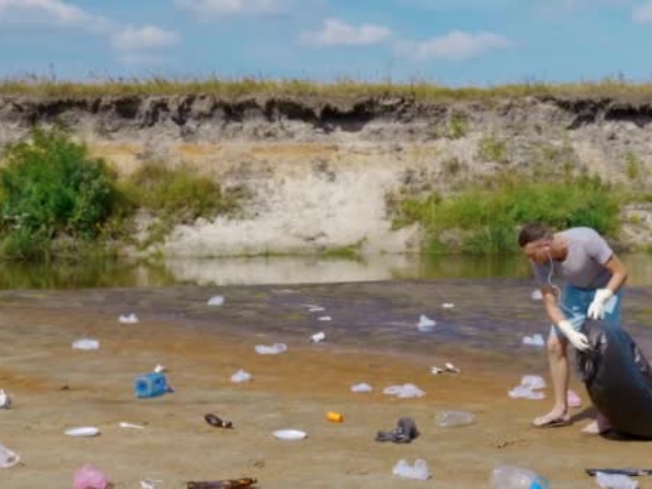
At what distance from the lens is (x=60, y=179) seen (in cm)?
4339

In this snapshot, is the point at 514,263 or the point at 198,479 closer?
the point at 198,479

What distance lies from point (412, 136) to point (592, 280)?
39.2 metres

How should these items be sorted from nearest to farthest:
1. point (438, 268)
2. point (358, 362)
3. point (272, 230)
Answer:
point (358, 362) → point (438, 268) → point (272, 230)

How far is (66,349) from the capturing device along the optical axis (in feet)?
50.3

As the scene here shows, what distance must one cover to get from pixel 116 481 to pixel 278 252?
34.0 m

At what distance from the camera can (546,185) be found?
150 feet

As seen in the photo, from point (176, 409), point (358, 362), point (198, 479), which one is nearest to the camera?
point (198, 479)

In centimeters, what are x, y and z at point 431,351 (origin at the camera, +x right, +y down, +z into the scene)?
(122, 123, 1540)

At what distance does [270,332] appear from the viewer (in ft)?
56.9

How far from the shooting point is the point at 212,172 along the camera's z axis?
153 feet

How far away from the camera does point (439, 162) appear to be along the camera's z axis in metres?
47.8

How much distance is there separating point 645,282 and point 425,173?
20.5 metres

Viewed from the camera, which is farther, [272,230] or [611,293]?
[272,230]

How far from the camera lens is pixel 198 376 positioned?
43.7 feet

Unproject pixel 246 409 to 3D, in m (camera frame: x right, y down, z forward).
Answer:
(-0.66, 1.38, 11.18)

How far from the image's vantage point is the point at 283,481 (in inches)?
333

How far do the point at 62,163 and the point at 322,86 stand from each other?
11488 millimetres

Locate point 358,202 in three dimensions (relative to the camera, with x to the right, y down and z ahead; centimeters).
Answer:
(110, -144, 4533)

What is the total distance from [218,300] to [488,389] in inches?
374

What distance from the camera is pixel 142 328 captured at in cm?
1781

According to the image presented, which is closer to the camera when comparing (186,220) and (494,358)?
(494,358)

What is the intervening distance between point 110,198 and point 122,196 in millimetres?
491
